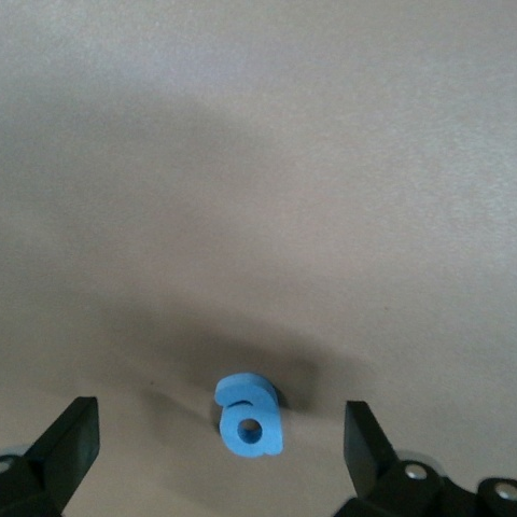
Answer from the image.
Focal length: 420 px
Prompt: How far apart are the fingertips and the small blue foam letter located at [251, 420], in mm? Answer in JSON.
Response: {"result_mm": 11}

